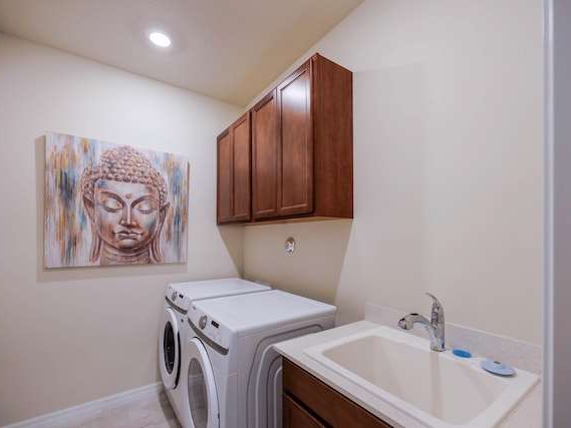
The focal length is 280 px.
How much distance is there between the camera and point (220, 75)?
7.73ft

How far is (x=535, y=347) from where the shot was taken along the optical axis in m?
0.94

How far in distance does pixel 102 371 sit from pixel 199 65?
2.45 metres

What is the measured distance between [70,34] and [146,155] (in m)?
0.88

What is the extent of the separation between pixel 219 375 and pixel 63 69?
2.36m

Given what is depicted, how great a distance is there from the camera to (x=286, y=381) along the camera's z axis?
1169 mm

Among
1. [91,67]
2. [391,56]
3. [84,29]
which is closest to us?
[391,56]

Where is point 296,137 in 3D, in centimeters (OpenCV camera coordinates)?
(7, -44, 161)

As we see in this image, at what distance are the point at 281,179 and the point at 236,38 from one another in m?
1.04

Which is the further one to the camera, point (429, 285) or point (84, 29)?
point (84, 29)

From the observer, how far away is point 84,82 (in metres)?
2.16

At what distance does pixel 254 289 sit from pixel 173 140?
1481 millimetres

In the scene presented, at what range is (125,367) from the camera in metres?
2.24

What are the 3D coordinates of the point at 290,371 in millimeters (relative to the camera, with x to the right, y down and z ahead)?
(22, 640, 1144)

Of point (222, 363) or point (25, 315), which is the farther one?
point (25, 315)

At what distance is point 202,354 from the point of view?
1.38 meters

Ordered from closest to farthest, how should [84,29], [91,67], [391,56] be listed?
[391,56] < [84,29] < [91,67]

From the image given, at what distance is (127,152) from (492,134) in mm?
2377

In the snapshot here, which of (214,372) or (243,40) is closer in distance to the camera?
(214,372)

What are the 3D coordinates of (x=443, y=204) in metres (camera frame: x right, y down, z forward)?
(0.70, -0.04, 1.22)

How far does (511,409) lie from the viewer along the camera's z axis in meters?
0.76

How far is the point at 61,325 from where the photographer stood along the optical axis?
204 centimetres

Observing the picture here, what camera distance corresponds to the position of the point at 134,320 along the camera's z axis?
229cm
